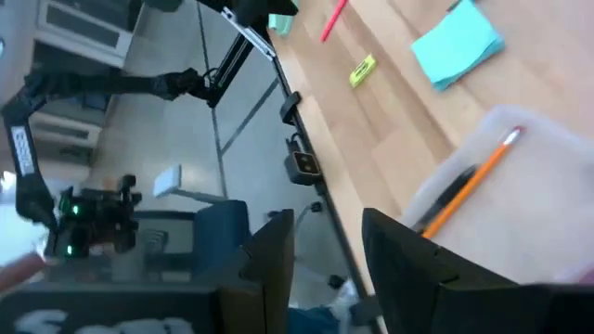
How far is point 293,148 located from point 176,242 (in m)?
1.232

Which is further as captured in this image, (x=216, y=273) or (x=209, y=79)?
(x=209, y=79)

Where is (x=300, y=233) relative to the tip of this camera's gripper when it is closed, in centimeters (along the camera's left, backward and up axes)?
(0.0, -160.6, -34.6)

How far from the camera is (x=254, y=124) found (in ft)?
7.703

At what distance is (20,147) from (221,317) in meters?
0.670

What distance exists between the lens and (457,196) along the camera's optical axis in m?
0.312

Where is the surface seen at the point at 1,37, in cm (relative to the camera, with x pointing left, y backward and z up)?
(453.1, -455.8, 201.3)

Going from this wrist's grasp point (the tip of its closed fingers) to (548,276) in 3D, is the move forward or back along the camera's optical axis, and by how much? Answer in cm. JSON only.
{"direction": "forward", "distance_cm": 13.9}

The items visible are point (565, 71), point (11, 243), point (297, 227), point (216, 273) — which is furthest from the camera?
point (11, 243)

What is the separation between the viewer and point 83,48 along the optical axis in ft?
16.982

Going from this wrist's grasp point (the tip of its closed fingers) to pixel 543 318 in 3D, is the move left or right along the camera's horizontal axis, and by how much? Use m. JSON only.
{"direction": "right", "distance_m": 0.019}

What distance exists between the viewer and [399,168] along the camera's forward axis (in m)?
0.379

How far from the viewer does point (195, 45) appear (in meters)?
3.717

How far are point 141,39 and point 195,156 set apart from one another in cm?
369.9

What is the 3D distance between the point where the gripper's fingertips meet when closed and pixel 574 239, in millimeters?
253

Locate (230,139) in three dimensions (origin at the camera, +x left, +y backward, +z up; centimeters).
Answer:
(59.4, -263.0, 26.1)

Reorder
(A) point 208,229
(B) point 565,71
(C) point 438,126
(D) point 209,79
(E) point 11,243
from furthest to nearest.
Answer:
(E) point 11,243 > (A) point 208,229 > (D) point 209,79 > (C) point 438,126 > (B) point 565,71

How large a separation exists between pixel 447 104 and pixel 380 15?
19.4 centimetres

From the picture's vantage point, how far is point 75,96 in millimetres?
611

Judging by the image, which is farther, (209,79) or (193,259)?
(193,259)

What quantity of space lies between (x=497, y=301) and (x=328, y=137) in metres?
0.452

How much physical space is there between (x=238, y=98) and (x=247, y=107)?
8.24 inches

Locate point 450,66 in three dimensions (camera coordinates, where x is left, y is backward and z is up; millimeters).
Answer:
(-172, -336, 116)

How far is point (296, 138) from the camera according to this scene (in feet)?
1.816

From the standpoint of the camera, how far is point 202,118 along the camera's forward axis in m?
3.221

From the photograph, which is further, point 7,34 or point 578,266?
point 7,34

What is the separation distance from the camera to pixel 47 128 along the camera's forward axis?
5270 millimetres
